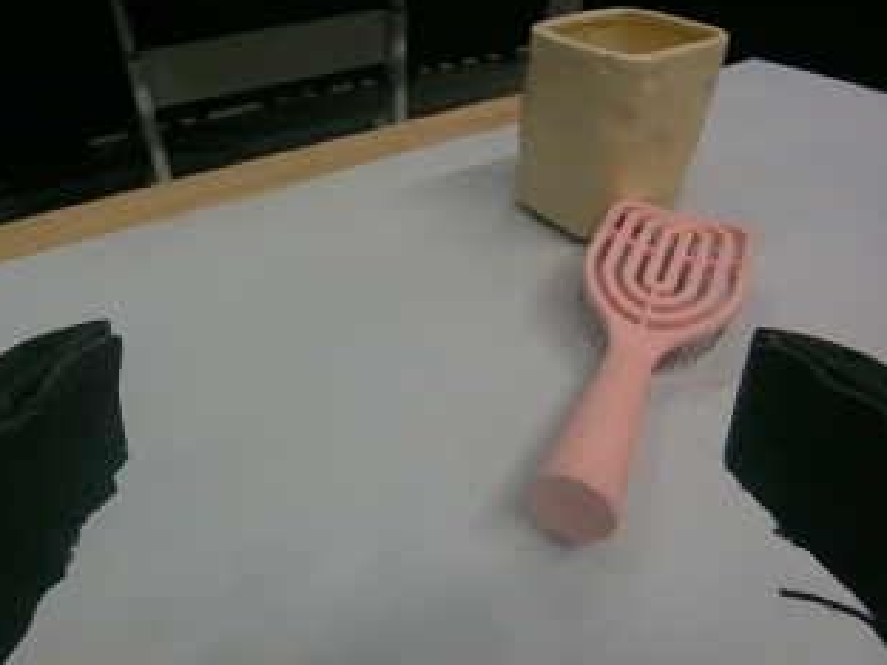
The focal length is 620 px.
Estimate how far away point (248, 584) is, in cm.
21.6
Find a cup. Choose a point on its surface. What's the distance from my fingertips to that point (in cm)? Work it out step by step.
Where the fingertips would meet: pixel (419, 365), depth: about 11.4 cm
Cup: pixel (624, 66), depth: about 30.3 cm
Ahead = object depth - fingertip depth = 30.3 - 11.4 = 18.9 cm
Right of the fingertips: about 11.7 cm
Down from the fingertips: about -13.5 cm
Total distance = sqrt(ahead^2 + right^2 + down^2) = sqrt(18.9^2 + 11.7^2 + (-13.5)^2) = 26.0 cm
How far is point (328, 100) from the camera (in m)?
2.314
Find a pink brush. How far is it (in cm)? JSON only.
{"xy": [669, 260], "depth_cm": 30.7}
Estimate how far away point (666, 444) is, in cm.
25.6
